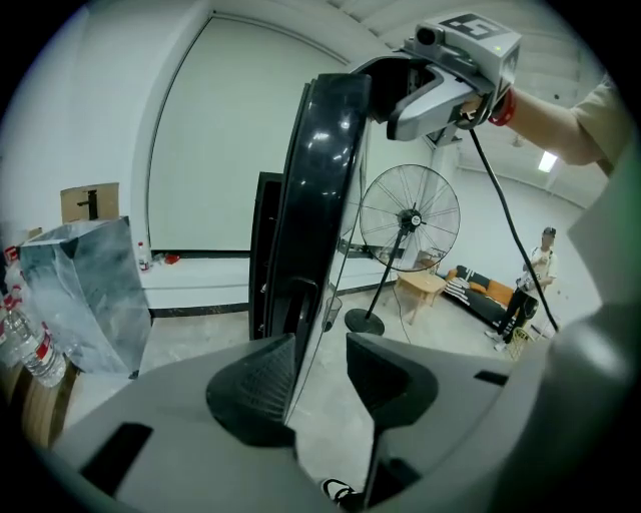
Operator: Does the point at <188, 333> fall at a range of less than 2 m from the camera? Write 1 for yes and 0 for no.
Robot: 1
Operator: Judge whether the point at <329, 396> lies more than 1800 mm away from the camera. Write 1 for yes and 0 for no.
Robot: 0
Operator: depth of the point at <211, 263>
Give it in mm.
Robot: About 1122 mm
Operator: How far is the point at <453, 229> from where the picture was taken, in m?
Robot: About 0.902 m
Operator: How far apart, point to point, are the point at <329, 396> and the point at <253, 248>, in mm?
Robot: About 988 mm
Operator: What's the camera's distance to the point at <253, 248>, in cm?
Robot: About 61.2 cm
